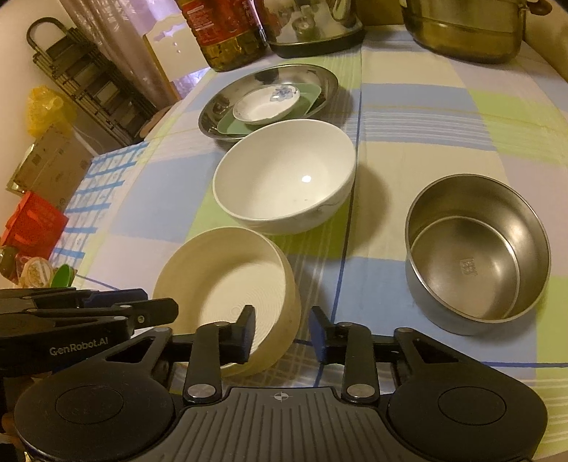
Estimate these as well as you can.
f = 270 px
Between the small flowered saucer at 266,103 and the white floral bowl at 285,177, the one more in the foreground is the white floral bowl.
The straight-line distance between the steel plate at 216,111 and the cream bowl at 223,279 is 290 mm.
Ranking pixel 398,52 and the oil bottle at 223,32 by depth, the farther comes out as the oil bottle at 223,32.
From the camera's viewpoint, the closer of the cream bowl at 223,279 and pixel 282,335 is pixel 282,335.
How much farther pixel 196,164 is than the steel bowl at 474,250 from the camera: 188 mm.
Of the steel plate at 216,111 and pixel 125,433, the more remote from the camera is the steel plate at 216,111.
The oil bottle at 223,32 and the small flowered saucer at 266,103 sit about 268 mm from each other.
